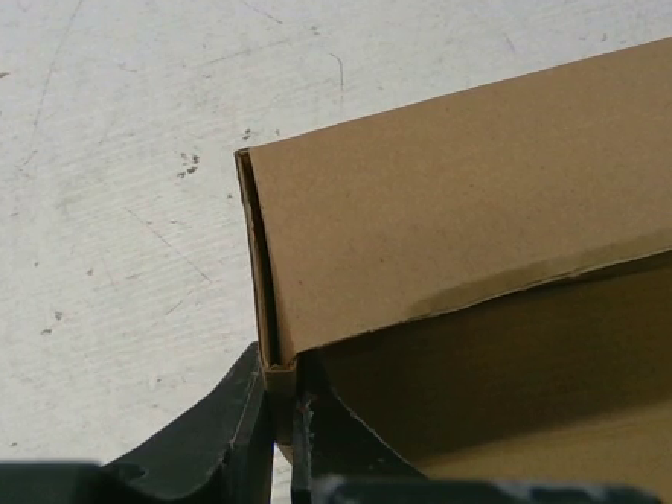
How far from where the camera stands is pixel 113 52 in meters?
0.267

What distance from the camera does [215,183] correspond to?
0.759 ft

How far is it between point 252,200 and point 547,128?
0.211 ft

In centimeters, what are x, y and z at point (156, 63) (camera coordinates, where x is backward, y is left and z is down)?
(-26.2, 7.9, -8.2)

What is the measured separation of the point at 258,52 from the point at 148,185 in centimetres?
7.5

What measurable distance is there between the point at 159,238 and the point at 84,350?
4.9 cm

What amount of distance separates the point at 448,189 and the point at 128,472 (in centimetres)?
8.1

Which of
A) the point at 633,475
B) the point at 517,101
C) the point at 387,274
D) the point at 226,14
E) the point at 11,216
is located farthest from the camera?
the point at 226,14

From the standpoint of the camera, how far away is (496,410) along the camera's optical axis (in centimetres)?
18.0

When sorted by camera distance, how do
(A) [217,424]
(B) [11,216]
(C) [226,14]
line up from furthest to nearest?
(C) [226,14] → (B) [11,216] → (A) [217,424]

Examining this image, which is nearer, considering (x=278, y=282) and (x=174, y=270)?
(x=278, y=282)

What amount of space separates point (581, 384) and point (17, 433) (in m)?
0.184

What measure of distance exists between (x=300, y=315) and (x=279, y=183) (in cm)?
3.3

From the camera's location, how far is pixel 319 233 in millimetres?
121

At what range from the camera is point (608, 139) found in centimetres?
12.6

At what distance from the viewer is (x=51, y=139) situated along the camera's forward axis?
9.81 inches

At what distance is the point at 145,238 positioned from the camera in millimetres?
224

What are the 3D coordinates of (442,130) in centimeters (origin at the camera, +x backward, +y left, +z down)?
(-13.3, -2.3, -2.6)

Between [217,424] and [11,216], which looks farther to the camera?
[11,216]

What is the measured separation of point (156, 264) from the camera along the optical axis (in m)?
0.218

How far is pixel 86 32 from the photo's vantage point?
27.5 cm

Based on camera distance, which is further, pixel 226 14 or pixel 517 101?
pixel 226 14

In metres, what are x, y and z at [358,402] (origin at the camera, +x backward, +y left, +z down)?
(-0.183, -0.007, 0.047)
